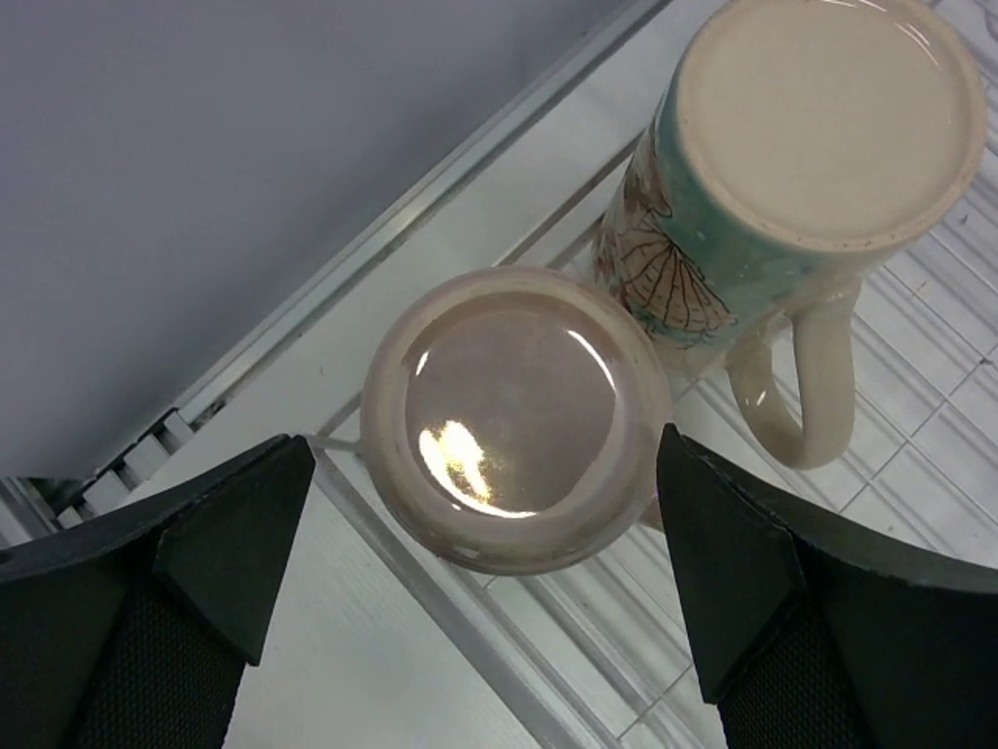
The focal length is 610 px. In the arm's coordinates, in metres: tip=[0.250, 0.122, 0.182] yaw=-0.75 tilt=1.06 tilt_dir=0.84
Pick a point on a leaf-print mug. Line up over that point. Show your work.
Leaf-print mug: at (816, 133)
Spot straight below the gripper: (479, 482)
Offset right in the picture ≈ 0.083 m
Offset up in the picture ≈ 0.081 m
Picture right, in the arm's axes = (cos(yaw), sin(yaw)) = (cos(-0.75), sin(-0.75)) = (0.732, -0.682)
Picture up, in the arm's axes = (-sin(yaw), cos(yaw)) = (0.682, 0.732)
Move = offset right × picture right + offset up × picture up = 0.083 × (0.732, -0.682) + 0.081 × (0.682, 0.732) = (0.116, 0.003) m
Target = tip + move = (0.250, 0.122) + (0.116, 0.003) = (0.366, 0.125) m
Distance to move = √(0.116² + 0.003²) = 0.116 m
Lined up already (within 0.02 m)? 0.116 ≥ 0.02, so no
